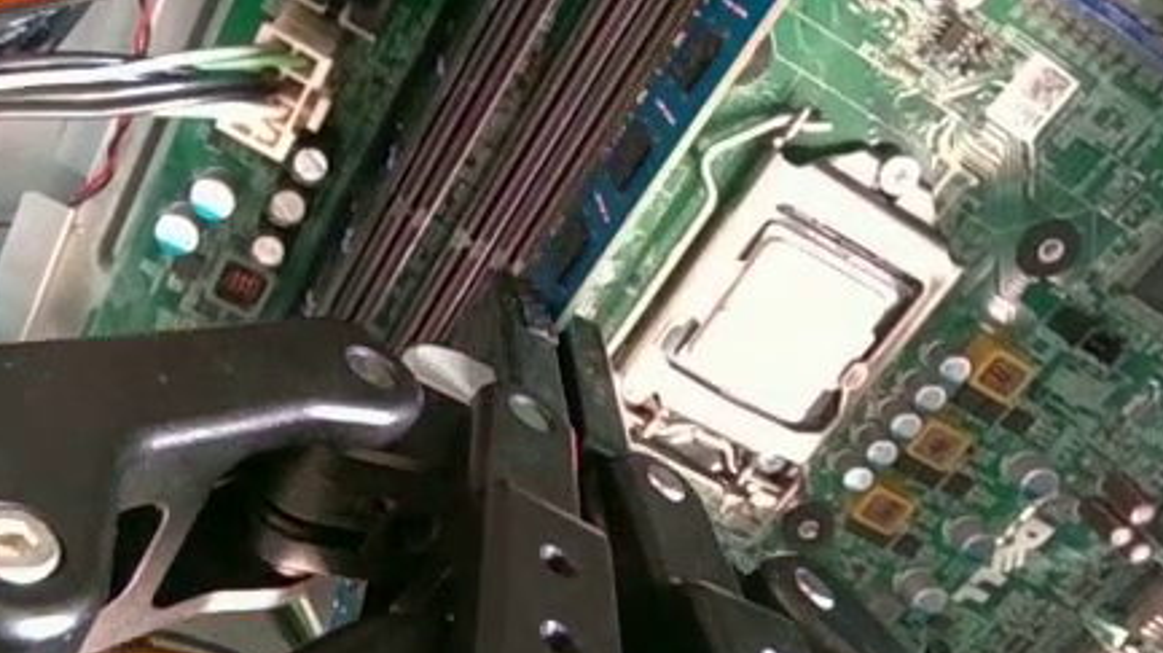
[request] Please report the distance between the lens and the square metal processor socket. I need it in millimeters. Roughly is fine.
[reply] 200
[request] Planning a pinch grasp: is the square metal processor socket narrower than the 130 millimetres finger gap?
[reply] yep
